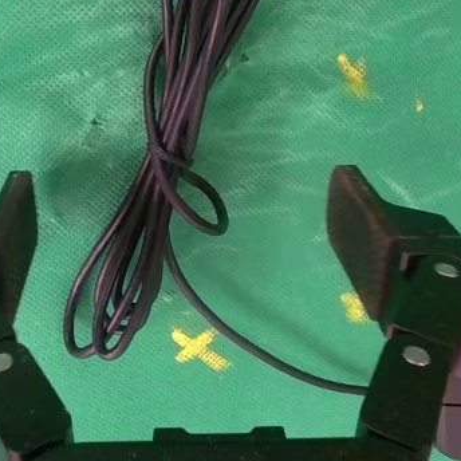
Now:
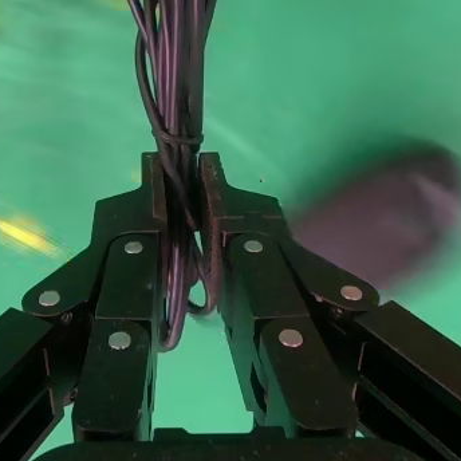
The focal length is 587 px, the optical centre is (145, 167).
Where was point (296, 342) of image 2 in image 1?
on the gripper
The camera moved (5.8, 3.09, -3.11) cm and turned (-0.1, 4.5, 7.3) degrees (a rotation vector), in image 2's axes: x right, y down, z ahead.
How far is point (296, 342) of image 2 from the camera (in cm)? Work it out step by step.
In image 1: it moves with the camera, so can't triangulate
Estimated depth ~ 8.8 cm
